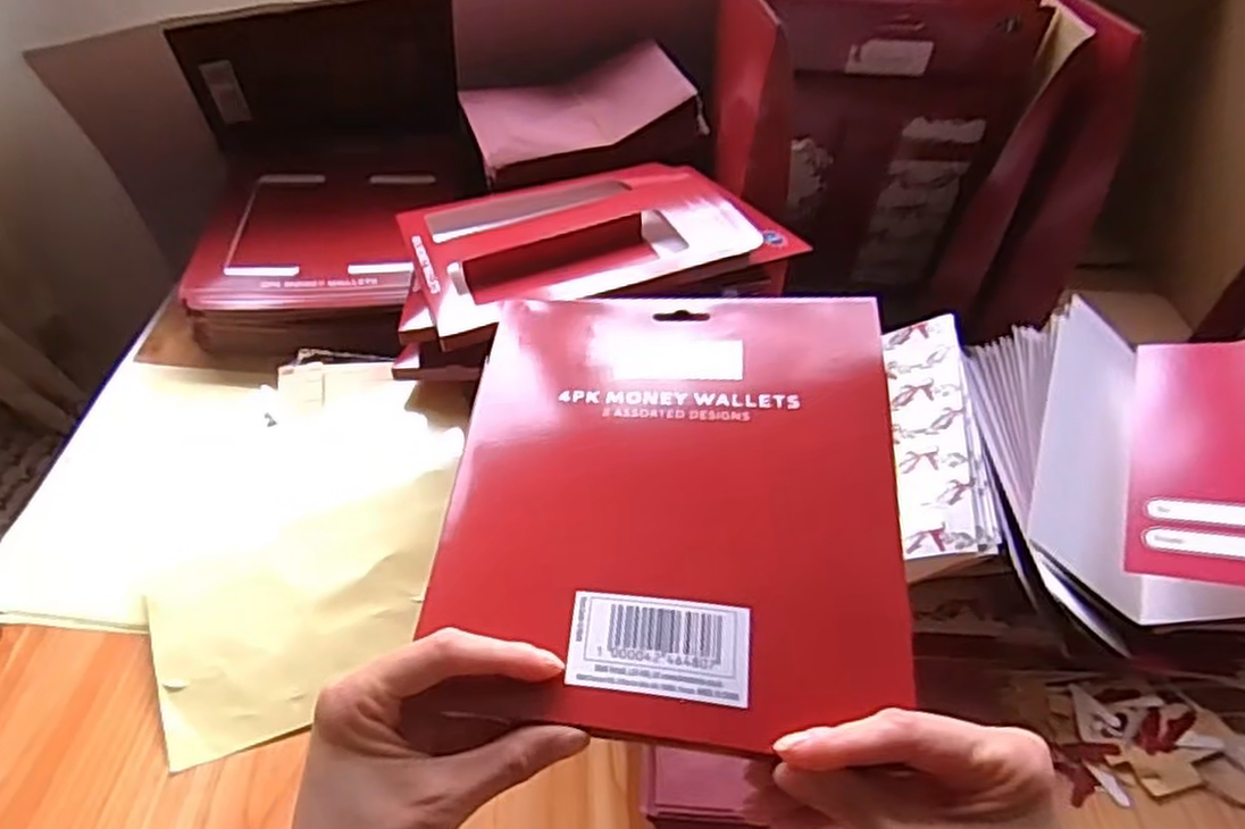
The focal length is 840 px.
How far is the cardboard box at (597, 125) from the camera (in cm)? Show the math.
Opposite edges: (479, 157), (699, 97)
True span ≈ 19.1 cm
Apparent span = √((699 − 479)² + (157 − 97)²) = 228 px
Depth = focal length × true span / apparent span = 840 × 19.1 / 228 = 70.4 cm
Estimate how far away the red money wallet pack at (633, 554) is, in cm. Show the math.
Opposite edges: (418, 617), (912, 617)
True span ≈ 22.3 cm
Apparent span = 912 − 418 = 494 px
Depth = focal length × true span / apparent span = 840 × 22.3 / 494 = 37.9 cm
